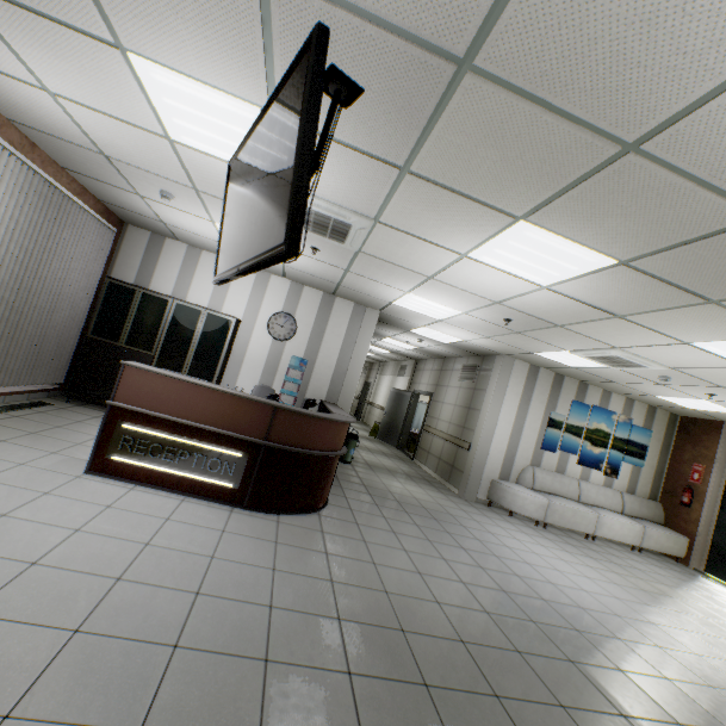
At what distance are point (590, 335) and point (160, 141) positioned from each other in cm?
563

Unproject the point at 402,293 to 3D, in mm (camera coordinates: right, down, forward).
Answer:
(638, -1110, 6146)

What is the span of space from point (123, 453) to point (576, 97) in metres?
4.64

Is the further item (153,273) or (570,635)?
(153,273)

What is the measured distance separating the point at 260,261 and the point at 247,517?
10.4ft

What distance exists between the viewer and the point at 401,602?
320 cm

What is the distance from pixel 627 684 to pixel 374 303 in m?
6.05

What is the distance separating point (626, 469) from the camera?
902 centimetres

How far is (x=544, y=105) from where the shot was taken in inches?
77.9

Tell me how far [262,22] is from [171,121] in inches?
63.2

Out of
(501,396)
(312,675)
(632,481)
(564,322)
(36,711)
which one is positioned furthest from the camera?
(632,481)

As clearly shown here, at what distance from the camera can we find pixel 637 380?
712cm

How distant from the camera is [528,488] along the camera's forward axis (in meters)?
8.26

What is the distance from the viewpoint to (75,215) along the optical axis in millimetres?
5505

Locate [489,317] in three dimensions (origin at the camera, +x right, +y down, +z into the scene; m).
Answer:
(1.99, -0.71, 5.98)

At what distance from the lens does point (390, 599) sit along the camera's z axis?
10.5ft

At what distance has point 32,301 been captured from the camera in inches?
205

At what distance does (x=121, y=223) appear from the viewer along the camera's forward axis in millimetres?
6980

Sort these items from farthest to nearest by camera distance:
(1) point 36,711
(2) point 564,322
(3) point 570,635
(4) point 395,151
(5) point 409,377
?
(5) point 409,377, (2) point 564,322, (3) point 570,635, (4) point 395,151, (1) point 36,711

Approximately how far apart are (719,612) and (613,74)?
762 cm

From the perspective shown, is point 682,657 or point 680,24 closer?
point 680,24

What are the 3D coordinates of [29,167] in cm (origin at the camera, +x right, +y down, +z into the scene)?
(-388, -227, 452)

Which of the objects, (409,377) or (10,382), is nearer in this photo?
(10,382)
